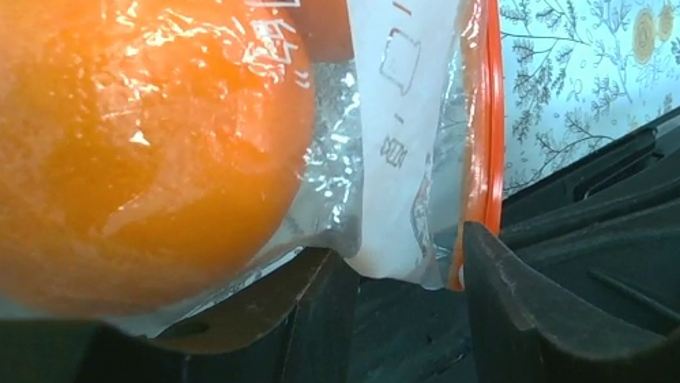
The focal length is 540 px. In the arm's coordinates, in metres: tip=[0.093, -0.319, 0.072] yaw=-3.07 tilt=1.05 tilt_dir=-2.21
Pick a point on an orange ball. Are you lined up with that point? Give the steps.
Orange ball: at (150, 126)
Spot straight below the gripper: (294, 204)
Gap right in the picture: about -0.072 m
Gap up in the picture: about 0.034 m
Picture right, in the arm's axes = (cos(yaw), sin(yaw)) = (cos(-3.07), sin(-3.07)) = (-0.997, -0.072)
Picture up, in the arm's axes = (-sin(yaw), cos(yaw)) = (0.072, -0.997)
Move = gap right * picture right + gap up * picture up = -0.072 * (-0.997, -0.072) + 0.034 * (0.072, -0.997) = (0.074, -0.029) m
Target = tip + move = (0.093, -0.319) + (0.074, -0.029) = (0.167, -0.348) m
Distance to move = sqrt(0.074^2 + (-0.029)^2) = 0.079 m
Lined up (within 0.02 m)? 0.079 >= 0.02, so no
